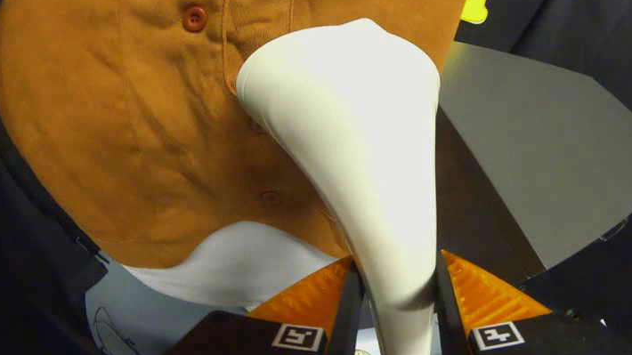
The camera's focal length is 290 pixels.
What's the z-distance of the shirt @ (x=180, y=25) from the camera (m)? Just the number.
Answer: 0.126
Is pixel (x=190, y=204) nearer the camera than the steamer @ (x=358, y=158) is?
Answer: no
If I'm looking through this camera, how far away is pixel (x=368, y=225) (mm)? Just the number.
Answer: 117
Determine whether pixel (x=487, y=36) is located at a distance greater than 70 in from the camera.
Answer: no
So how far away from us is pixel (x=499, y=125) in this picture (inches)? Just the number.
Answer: 8.2
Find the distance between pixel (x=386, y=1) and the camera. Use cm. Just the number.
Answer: 13.3
